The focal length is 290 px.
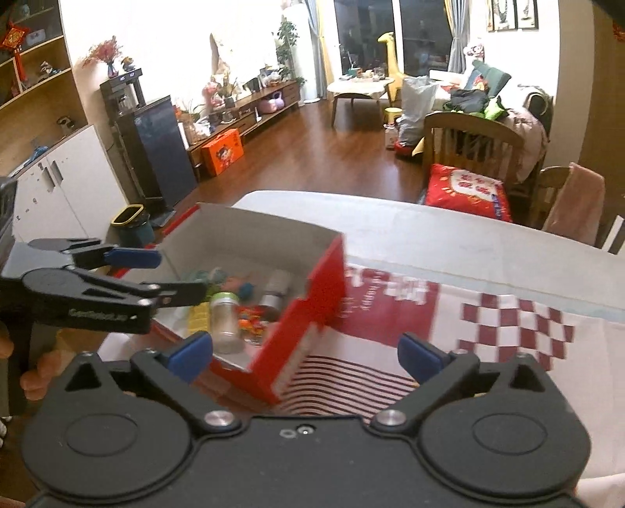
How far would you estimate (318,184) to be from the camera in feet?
7.16

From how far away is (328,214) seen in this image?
1.915ft

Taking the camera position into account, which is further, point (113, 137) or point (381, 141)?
point (381, 141)

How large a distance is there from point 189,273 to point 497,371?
0.51m

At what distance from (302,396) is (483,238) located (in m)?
0.42

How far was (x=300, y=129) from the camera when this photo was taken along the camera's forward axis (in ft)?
10.45

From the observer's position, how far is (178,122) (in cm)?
216.7

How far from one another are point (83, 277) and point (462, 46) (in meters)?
4.93

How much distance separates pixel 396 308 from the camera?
39.9cm

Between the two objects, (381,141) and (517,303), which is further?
(381,141)

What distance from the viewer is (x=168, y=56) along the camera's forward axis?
6.414 feet

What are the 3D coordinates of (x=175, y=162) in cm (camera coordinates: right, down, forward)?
(-108.0, -87.5, 211.4)

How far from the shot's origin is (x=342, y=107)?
372.1cm

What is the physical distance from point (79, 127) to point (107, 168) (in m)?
0.41

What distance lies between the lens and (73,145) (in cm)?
126.2

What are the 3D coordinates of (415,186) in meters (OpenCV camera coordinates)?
(0.800, -0.605, 1.995)

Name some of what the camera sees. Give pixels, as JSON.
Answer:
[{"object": "clear jar", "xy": [225, 317]}]

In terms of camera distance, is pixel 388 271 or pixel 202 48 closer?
pixel 388 271
